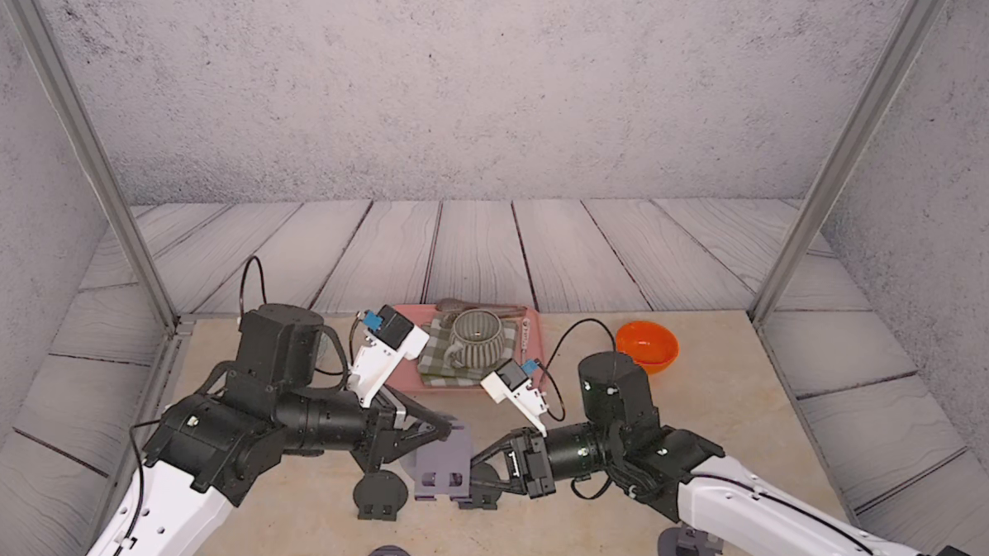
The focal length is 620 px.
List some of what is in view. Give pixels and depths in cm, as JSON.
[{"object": "brown wooden spoon", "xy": [452, 305], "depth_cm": 124.0}, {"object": "striped ceramic cup", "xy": [478, 345], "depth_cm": 108.1}]
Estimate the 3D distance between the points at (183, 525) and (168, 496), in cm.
2.3
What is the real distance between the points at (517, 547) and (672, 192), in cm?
64.7
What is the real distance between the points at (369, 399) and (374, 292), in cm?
68.7
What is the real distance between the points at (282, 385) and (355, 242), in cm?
67.6
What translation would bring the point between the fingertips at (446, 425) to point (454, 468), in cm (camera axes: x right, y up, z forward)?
0.8, -4.5, 0.3
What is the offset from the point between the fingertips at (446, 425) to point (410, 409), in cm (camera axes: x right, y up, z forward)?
-3.6, 2.0, -4.4
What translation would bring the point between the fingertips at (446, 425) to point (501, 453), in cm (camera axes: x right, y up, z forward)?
6.0, -3.4, 3.7
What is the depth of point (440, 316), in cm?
121.3
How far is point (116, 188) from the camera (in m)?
1.035
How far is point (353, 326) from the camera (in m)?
0.566
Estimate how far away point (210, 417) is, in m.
0.480
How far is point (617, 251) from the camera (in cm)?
117.4
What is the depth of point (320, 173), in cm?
104.0
